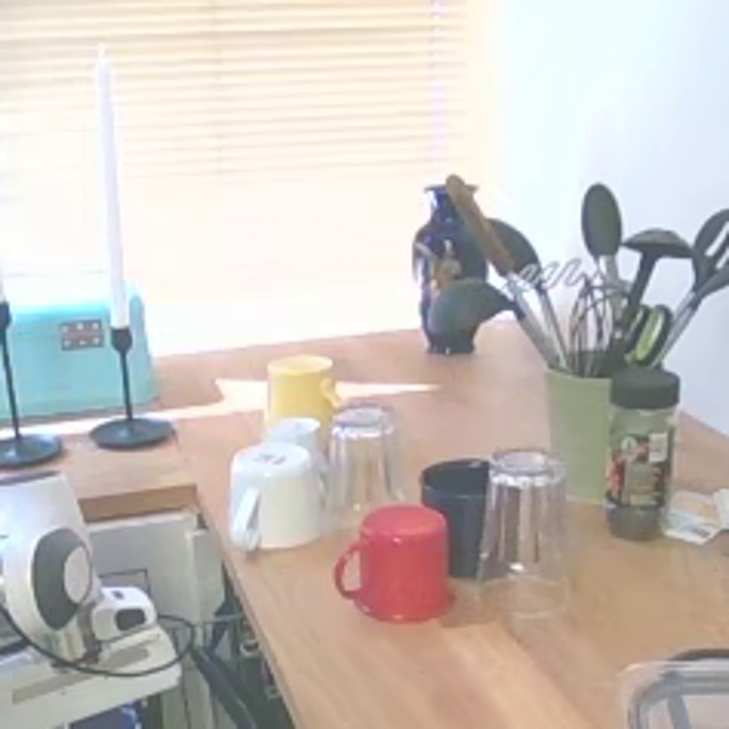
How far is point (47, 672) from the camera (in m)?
1.186
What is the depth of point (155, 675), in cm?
122.1
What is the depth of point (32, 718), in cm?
118.9
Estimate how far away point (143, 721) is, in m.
1.236
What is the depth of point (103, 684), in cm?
120.5
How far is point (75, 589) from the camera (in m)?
1.072
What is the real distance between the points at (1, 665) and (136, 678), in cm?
13.5
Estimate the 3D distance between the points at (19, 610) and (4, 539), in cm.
6.5
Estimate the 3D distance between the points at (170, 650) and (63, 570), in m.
0.201
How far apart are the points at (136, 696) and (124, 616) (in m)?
0.098
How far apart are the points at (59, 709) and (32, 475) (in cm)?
24.1
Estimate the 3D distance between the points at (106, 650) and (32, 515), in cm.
18.1
